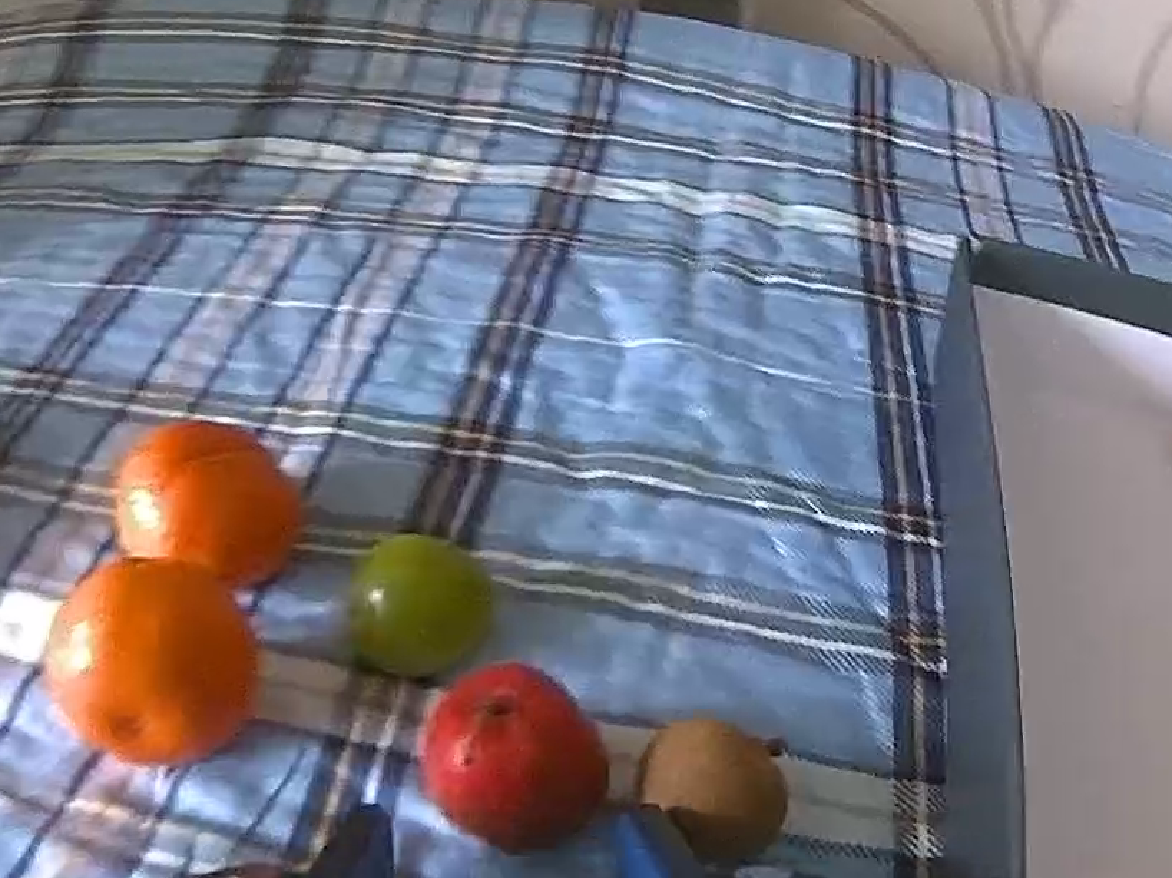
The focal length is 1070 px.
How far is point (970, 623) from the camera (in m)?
0.18
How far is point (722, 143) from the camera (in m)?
0.36
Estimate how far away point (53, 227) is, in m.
0.34
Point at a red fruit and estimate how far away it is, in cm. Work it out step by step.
Position in the image: (515, 759)
Edge pixels: (450, 687), (572, 834)
Size in the image = √((572 − 450)² + (834 − 687)²) = 191 px
Actual size ≈ 3.2 cm
Depth = focal length × actual size ÷ size in the image = 1070 × 3.2 ÷ 191 = 17.9 cm
